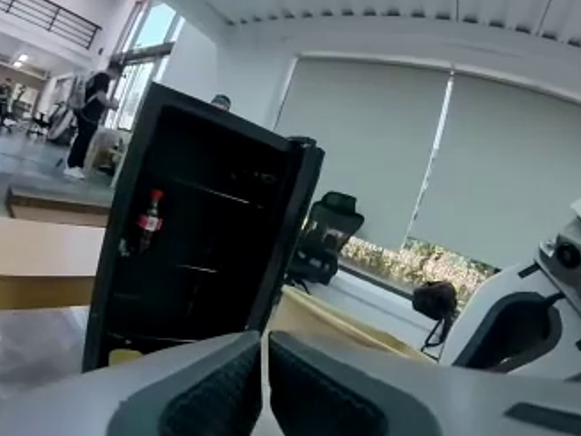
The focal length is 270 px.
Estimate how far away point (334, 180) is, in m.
2.68
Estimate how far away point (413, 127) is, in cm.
231.4
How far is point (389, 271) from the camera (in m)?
2.42
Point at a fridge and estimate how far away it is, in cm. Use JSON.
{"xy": [205, 274], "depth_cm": 85.2}
